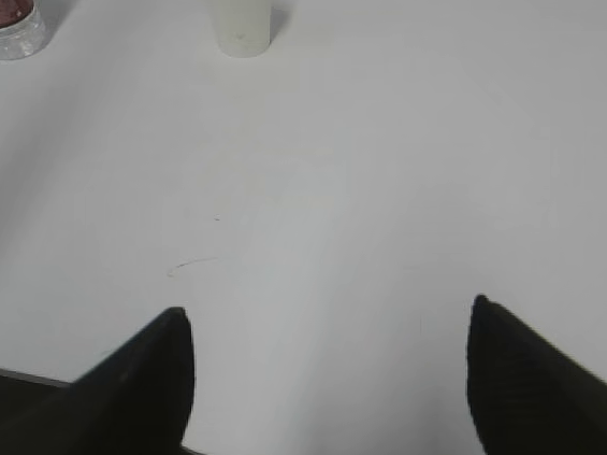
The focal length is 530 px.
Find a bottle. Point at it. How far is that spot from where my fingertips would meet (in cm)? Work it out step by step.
Where the fingertips would meet: pixel (331, 338), depth ~ 12.1 cm
Bottle: pixel (240, 11), depth ~ 48.7 cm
Forward = object depth - fingertip depth = 48.7 - 12.1 = 36.6 cm
Right of the fingertips ~ -8.7 cm
Down from the fingertips ~ -22.4 cm
Distance = sqrt(forward**2 + right**2 + down**2) = sqrt(36.6**2 + (-8.7)**2 + (-22.4)**2) = 43.8 cm
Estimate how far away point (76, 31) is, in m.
0.541
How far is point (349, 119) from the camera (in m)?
0.481
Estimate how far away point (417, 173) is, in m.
0.446
